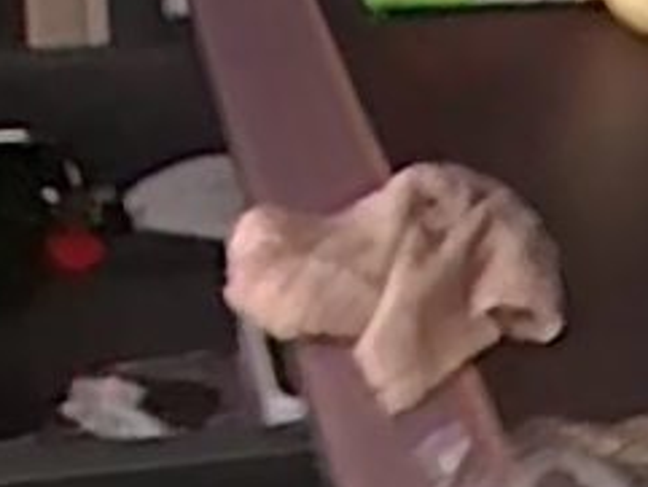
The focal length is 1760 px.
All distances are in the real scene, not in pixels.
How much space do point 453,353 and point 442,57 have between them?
0.334 metres

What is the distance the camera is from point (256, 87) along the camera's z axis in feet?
3.387

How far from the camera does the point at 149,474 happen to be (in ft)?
2.234

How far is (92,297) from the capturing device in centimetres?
92.6

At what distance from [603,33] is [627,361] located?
0.181m

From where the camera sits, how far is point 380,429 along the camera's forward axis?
2.077ft

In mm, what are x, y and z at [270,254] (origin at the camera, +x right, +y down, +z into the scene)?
(-21, 4, 683)

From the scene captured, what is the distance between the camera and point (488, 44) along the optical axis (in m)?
0.961

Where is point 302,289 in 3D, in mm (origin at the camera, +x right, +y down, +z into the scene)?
(-8, 18, 677)

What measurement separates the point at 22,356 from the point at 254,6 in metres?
0.229

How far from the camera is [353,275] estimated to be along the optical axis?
67.0 centimetres

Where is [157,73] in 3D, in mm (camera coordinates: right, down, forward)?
(-93, -95, 998)

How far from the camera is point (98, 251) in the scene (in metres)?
0.982

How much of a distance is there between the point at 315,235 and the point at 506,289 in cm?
7.9

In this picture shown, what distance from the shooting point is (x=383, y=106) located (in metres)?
1.034

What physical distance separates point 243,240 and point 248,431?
7.6 centimetres

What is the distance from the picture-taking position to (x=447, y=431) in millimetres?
607
